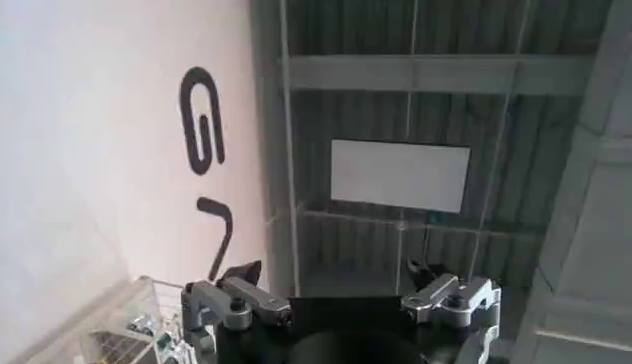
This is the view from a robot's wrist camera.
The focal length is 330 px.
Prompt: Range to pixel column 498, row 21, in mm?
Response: 2249 millimeters

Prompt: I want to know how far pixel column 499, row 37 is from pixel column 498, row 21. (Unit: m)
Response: 0.104 meters

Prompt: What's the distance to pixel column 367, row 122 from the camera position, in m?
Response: 2.726 meters

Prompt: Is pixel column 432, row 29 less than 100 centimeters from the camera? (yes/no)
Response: no

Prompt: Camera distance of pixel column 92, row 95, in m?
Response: 1.089 meters

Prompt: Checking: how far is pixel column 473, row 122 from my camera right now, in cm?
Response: 249.6 centimeters

